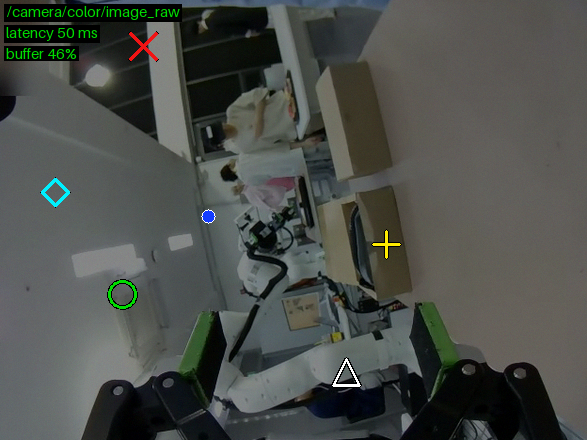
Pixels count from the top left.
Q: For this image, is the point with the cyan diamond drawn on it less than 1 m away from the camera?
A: no
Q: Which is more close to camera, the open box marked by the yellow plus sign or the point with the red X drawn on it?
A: open box marked by the yellow plus sign
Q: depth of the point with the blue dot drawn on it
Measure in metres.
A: 6.03
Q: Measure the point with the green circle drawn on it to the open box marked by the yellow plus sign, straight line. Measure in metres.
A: 2.61
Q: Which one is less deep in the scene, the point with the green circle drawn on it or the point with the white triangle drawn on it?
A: point with the white triangle drawn on it
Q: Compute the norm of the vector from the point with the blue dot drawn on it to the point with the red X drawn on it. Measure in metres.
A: 3.44
